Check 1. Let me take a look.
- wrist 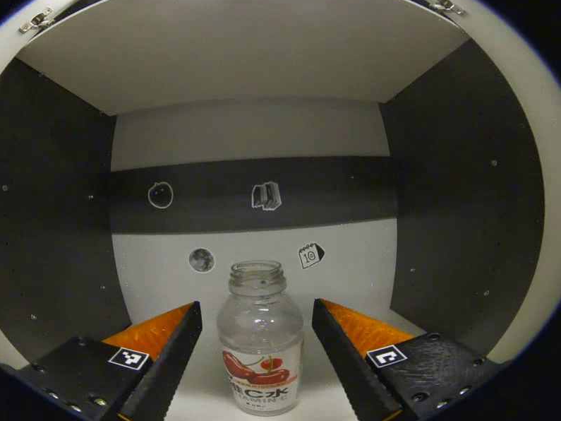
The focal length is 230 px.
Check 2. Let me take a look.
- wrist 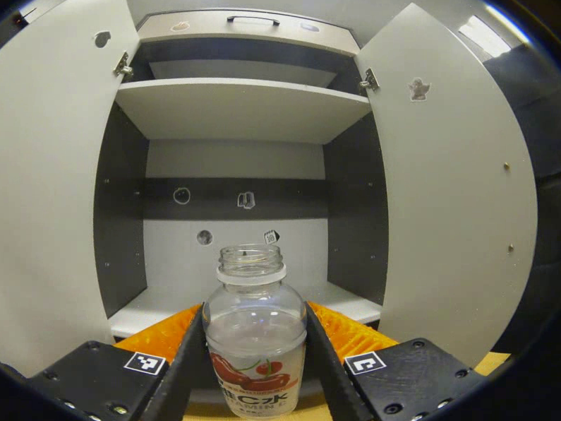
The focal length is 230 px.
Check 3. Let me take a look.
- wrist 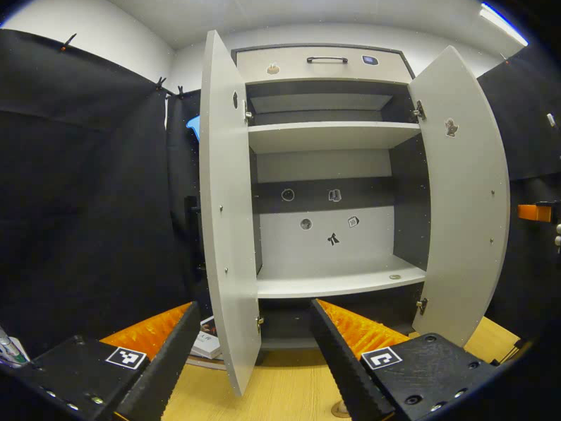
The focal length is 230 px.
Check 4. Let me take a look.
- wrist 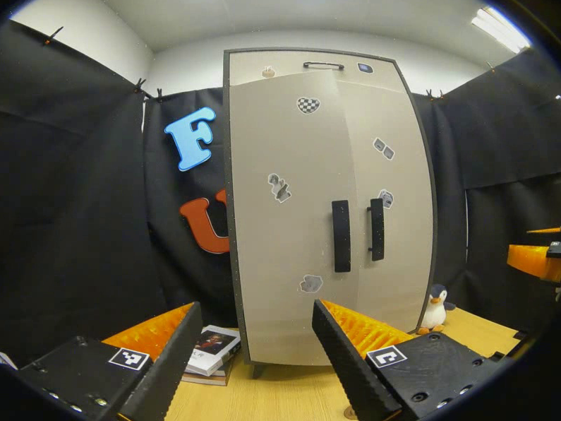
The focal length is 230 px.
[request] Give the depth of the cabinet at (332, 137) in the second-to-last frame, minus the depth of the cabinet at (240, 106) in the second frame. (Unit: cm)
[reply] 22.6 cm
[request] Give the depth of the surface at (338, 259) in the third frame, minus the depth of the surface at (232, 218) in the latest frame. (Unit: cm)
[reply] 36.1 cm
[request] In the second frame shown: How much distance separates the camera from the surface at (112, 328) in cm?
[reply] 24.3 cm
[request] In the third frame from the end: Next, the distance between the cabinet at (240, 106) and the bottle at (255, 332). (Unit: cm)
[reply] 44.0 cm
